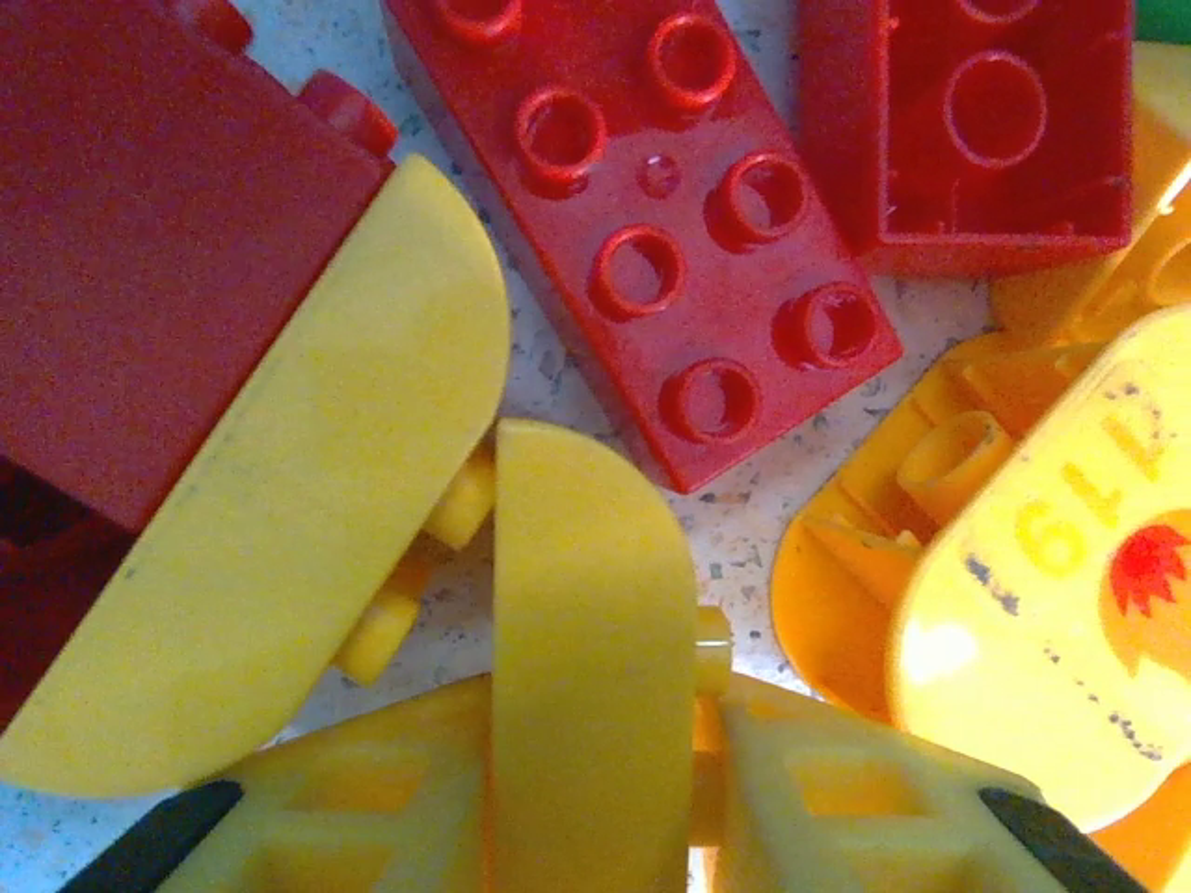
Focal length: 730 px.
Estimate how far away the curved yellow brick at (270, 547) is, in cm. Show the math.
Real size ≈ 5.8 cm
Edge pixels: (98, 796), (485, 238)
Apparent size = √((485 − 98)² + (796 − 238)²) = 679 px
Distance from the camera = focal length × real size / apparent size = 730 × 5.8 / 679 = 6.2 cm
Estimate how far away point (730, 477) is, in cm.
10.1
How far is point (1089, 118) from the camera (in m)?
0.081
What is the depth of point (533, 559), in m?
0.065
